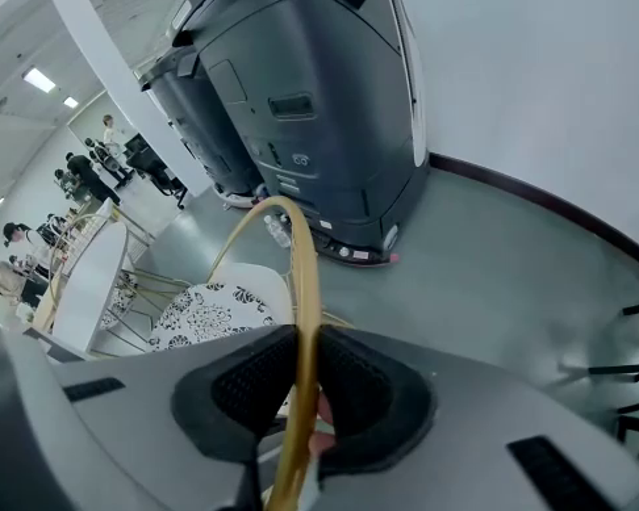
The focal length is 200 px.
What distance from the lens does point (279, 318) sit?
388 mm

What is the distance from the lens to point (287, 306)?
15.81 inches

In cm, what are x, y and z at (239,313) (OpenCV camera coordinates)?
(-16.7, 12.6, 40.4)

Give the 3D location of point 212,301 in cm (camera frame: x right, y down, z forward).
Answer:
(-25.0, 11.4, 43.5)

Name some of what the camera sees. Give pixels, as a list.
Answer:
- large dark grey office machine (299, 78)

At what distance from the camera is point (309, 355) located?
0.110 m

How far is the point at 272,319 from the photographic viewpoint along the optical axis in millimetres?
383

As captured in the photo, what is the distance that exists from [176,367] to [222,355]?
0.059ft

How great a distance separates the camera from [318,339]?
111mm

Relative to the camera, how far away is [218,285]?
444 mm

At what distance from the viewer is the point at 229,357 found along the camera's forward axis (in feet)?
0.231

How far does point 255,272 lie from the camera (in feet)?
1.455
